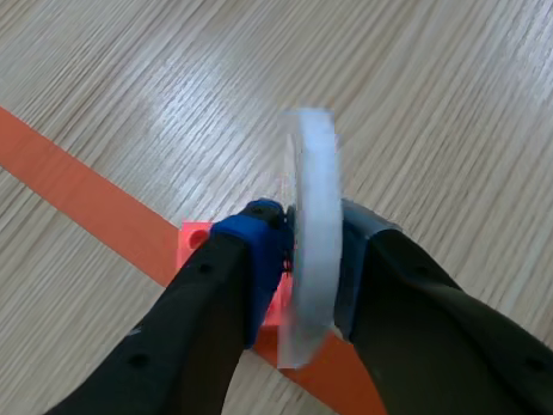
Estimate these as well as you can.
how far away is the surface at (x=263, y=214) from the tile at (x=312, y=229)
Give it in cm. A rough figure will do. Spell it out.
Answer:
three centimetres
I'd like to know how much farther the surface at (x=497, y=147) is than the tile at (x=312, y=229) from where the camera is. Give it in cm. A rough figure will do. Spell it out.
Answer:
six centimetres
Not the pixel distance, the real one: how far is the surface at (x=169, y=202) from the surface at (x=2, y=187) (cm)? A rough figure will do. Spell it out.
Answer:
eight centimetres
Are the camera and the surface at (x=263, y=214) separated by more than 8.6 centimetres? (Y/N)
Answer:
Y
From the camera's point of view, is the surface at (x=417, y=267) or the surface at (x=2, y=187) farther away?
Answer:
the surface at (x=2, y=187)
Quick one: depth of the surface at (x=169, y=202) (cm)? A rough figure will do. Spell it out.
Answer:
eighteen centimetres
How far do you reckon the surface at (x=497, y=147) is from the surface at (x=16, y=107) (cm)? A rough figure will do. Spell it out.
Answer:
twenty centimetres
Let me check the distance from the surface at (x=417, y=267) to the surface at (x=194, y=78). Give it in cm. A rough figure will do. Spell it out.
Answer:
thirteen centimetres
